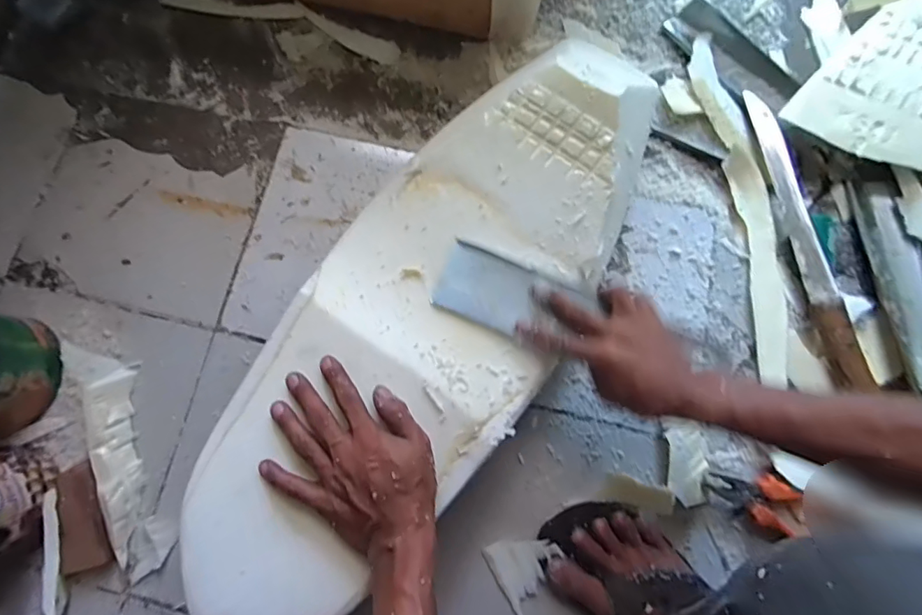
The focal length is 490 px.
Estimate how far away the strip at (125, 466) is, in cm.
57.2
